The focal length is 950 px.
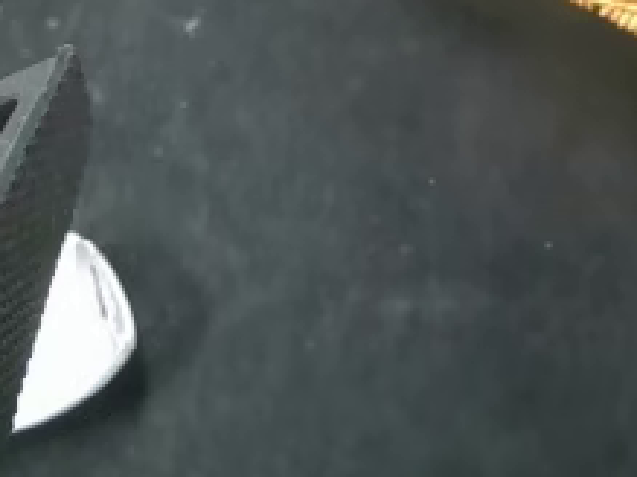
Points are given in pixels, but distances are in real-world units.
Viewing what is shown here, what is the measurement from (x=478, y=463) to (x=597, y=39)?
0.12 meters

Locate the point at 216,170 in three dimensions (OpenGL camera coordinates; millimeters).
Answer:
(-30, 21, -286)

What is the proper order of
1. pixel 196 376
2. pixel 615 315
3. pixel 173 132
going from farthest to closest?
pixel 173 132
pixel 196 376
pixel 615 315

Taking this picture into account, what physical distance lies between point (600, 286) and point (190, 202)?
0.395 feet

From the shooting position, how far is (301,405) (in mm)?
256

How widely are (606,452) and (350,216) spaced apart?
0.300 ft

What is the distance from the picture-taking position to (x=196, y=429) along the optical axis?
0.26 metres

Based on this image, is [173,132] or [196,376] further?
[173,132]

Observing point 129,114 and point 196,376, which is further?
point 129,114

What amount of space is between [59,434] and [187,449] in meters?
0.04

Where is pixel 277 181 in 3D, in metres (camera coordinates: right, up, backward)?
(-0.012, 0.017, -0.279)

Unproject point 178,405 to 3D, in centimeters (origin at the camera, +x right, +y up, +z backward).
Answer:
(-3.8, -4.5, -26.6)

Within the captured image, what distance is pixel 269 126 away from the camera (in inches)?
11.22

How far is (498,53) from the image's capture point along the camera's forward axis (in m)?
0.27

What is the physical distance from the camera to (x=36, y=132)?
0.357 feet

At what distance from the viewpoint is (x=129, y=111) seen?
0.30 m

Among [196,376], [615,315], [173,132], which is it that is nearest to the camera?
[615,315]

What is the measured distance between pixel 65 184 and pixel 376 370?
149 millimetres

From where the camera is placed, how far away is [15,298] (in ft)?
0.34

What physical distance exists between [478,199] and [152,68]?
0.12 meters

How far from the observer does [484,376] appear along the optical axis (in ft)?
0.80

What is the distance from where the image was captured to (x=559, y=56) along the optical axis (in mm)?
265
